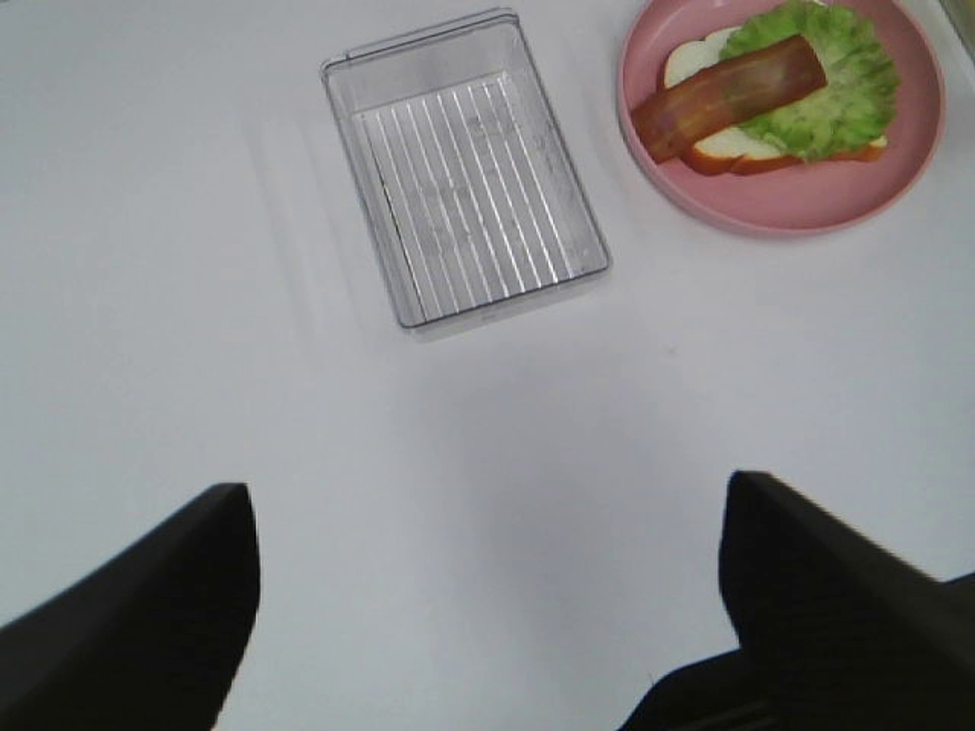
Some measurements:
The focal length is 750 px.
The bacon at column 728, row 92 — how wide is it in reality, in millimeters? 41 millimeters
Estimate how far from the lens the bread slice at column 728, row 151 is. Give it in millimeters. 487 millimeters
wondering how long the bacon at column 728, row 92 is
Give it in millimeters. 122 millimeters
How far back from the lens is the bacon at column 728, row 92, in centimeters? 48.7 centimeters
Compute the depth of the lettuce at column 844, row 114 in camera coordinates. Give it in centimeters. 48.8 centimeters
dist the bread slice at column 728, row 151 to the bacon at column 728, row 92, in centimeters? 3.8 centimeters
